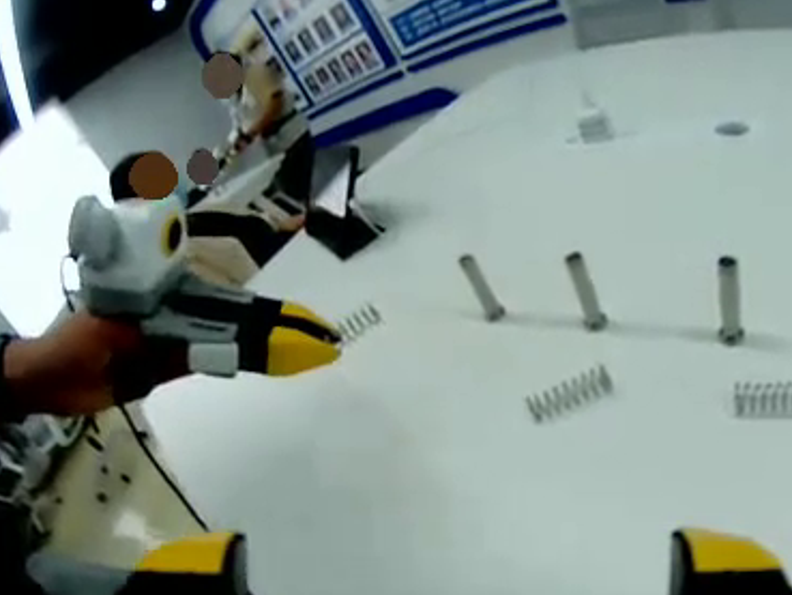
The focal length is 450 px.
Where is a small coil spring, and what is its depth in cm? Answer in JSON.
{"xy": [593, 383], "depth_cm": 26.3}
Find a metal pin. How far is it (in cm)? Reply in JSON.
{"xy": [484, 293], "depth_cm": 33.7}
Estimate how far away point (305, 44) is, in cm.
280.6
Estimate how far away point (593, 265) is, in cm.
34.4
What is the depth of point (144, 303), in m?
0.22
